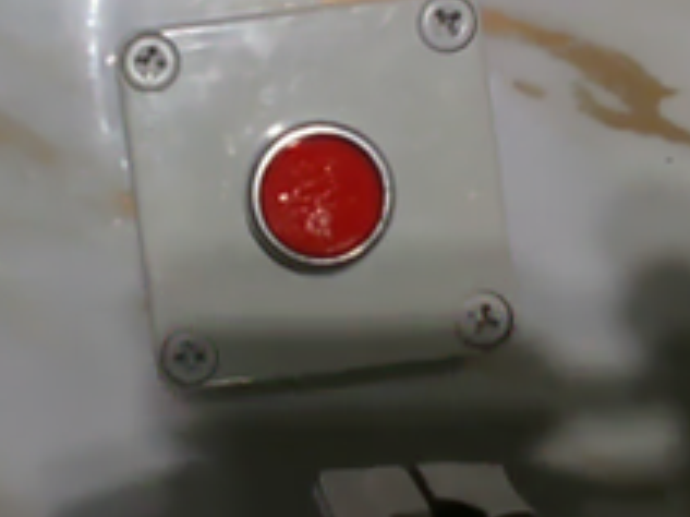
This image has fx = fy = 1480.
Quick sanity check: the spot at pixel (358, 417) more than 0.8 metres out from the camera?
no
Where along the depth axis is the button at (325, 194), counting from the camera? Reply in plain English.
From the lens, the button at (325, 194) is about 0.291 metres away.
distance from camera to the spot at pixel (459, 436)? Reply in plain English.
The estimated depth of the spot at pixel (459, 436) from the camera is 0.391 metres.
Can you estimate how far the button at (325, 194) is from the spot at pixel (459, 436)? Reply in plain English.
Between the spot at pixel (459, 436) and the button at (325, 194), the distance is 0.121 metres.
